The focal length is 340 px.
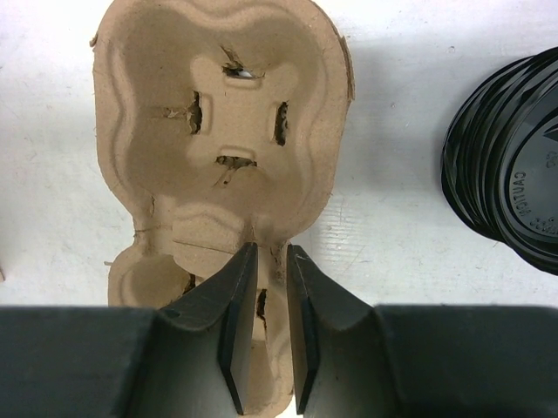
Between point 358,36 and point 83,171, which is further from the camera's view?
point 83,171

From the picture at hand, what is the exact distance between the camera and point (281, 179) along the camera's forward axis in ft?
0.544

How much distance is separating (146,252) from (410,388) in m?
0.156

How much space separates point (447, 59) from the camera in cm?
17.9

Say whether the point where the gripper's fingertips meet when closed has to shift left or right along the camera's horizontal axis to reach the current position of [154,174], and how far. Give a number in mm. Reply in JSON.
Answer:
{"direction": "left", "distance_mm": 56}

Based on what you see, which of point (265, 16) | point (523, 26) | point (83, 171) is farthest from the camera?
point (83, 171)

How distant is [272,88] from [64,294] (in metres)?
0.237

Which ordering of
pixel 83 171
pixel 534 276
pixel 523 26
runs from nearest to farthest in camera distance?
pixel 523 26
pixel 534 276
pixel 83 171

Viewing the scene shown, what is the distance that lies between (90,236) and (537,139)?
273 millimetres

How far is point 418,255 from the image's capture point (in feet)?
0.708

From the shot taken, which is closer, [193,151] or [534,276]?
[193,151]

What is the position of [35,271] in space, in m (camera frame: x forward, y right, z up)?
(0.272, -0.194, -0.051)

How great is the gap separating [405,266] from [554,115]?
118mm

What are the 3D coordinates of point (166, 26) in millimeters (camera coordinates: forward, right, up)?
(141, -46, 75)

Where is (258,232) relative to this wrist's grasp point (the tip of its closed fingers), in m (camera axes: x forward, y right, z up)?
(0.001, -0.005, 0.008)

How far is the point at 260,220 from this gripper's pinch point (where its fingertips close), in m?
0.014

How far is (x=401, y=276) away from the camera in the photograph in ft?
0.729

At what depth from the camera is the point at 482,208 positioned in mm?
144

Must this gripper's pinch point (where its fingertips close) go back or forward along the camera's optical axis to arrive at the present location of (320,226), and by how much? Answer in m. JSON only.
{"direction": "forward", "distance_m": 0.071}

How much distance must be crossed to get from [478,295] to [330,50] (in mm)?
184

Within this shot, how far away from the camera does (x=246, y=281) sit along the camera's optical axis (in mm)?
101

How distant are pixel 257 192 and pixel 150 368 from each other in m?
0.131

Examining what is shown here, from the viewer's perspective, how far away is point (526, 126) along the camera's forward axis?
134mm

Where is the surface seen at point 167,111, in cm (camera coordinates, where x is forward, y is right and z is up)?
(16.4, -5.2, 4.6)

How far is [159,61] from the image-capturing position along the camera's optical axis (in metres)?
0.156

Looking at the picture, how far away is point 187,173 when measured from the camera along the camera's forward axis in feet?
0.587

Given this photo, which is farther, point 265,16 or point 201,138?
point 201,138
